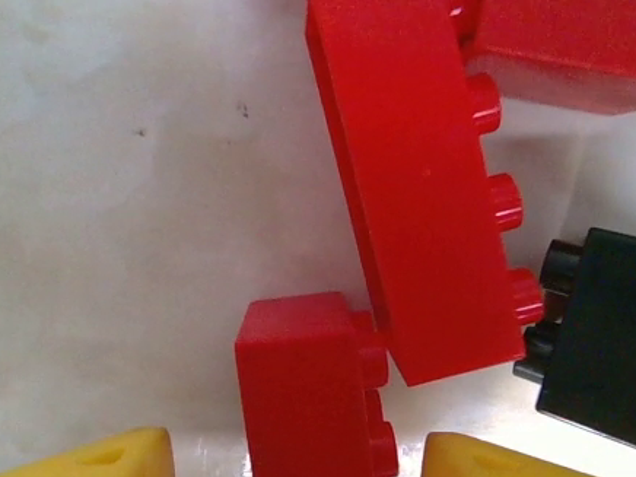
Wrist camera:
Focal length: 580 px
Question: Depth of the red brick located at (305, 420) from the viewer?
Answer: 89 millimeters.

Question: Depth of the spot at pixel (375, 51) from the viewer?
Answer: 83 millimeters.

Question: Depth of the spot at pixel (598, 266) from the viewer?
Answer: 91 millimeters.

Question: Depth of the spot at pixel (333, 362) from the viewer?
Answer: 88 millimeters.

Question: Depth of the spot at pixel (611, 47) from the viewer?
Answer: 85 millimeters.

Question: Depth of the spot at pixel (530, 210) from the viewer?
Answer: 119 millimeters.

